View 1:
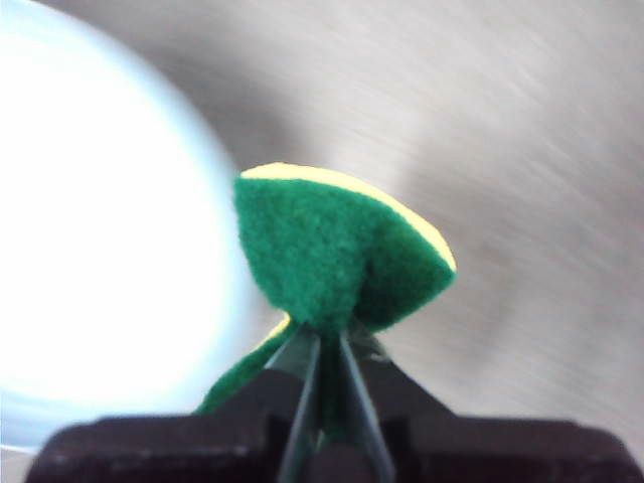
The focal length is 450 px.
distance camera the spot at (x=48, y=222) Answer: 0.235 m
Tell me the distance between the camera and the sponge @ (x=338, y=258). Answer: 0.125 m
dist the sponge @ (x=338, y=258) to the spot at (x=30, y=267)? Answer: 0.191 m
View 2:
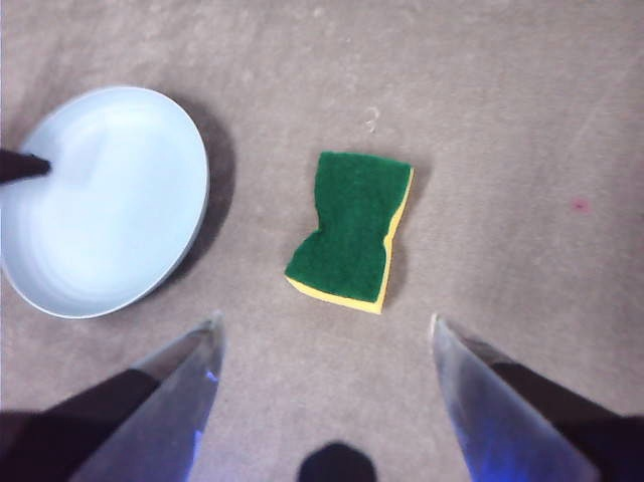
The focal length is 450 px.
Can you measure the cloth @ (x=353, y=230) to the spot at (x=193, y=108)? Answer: 0.215 m
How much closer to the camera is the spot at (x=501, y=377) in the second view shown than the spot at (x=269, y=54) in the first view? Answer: 0.168 m
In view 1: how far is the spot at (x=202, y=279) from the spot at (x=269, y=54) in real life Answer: 0.128 m
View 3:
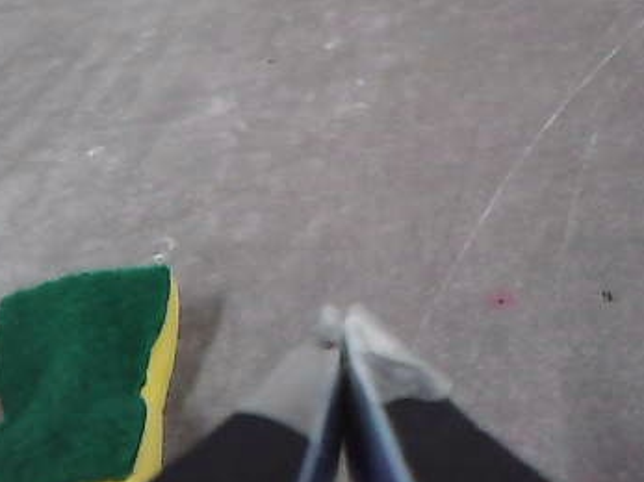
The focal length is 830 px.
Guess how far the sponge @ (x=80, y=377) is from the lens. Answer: 0.280 m
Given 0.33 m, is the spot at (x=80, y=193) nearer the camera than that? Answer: no
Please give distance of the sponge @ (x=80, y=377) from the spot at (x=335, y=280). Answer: 0.107 m
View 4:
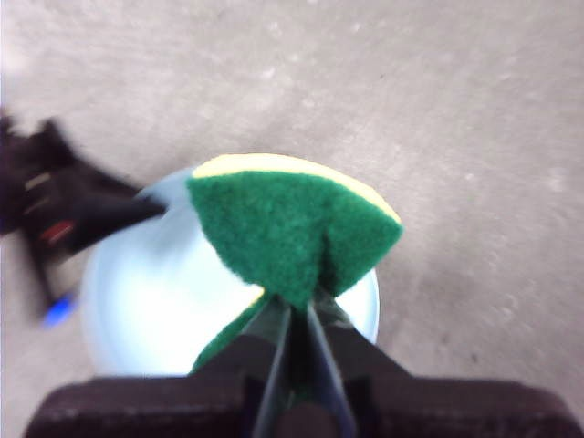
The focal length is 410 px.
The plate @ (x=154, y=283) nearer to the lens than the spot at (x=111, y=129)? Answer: yes
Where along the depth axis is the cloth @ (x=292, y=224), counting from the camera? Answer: 0.126 m
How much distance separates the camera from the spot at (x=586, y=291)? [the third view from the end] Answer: 0.278 m
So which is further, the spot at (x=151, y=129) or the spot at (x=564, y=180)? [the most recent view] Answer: the spot at (x=151, y=129)
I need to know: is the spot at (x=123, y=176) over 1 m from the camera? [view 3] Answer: no
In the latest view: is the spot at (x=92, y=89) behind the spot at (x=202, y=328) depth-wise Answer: yes
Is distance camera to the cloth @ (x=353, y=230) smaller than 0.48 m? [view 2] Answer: yes
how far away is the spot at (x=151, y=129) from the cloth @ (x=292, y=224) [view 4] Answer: 0.381 m
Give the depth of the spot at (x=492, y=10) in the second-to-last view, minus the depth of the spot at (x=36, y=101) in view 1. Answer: 0.269 m
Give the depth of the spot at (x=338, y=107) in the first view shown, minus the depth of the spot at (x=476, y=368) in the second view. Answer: 0.153 m
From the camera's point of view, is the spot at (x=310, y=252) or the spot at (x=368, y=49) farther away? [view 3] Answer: the spot at (x=368, y=49)
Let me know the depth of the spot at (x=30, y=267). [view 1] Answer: 0.235 m
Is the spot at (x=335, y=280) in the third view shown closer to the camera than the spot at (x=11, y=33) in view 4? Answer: yes
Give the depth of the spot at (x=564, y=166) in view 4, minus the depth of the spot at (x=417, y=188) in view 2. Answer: 0.055 m
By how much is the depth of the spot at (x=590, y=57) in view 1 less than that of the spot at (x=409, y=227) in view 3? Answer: 0.129 m
